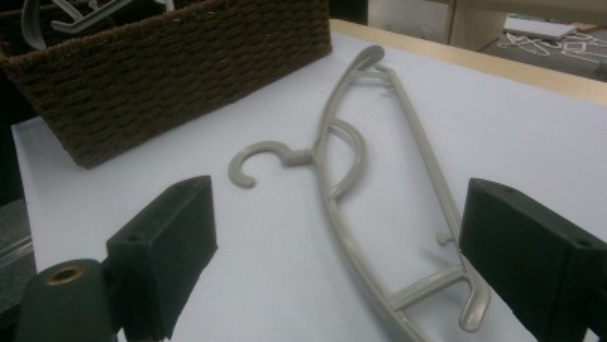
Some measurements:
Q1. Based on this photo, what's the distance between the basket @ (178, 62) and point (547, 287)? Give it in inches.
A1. 15.0 inches

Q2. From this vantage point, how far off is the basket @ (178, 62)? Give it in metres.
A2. 0.364 metres

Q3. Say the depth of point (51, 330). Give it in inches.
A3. 1.9 inches

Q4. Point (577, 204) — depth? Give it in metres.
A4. 0.239 metres

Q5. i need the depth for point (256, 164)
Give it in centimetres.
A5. 32.6 centimetres

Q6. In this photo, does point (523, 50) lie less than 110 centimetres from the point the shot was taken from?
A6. No

